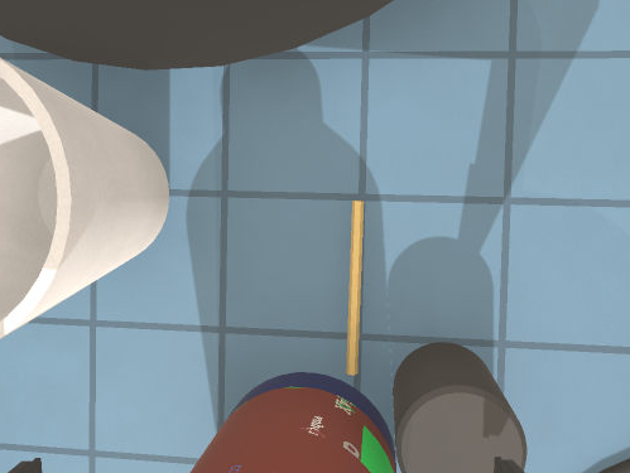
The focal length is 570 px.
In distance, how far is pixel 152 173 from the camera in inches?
7.15

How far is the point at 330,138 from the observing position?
0.630 ft

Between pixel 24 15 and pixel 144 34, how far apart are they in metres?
0.040

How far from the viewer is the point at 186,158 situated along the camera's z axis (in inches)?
7.82

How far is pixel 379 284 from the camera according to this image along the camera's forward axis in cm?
19.4

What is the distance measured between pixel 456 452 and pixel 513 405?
0.169ft

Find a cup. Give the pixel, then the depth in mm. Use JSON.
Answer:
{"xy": [13, 197], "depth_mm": 191}

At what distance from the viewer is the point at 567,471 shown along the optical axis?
19.2 centimetres

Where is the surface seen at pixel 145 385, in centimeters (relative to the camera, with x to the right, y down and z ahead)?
(-6.0, 5.3, 20.7)

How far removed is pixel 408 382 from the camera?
0.169 meters

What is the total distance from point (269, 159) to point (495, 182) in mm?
76

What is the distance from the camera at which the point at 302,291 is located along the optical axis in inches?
7.77

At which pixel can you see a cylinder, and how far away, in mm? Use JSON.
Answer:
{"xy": [452, 426], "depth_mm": 149}

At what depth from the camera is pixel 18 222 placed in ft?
0.626

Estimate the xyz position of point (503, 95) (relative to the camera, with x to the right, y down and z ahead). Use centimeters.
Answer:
(6.2, -4.6, 18.4)
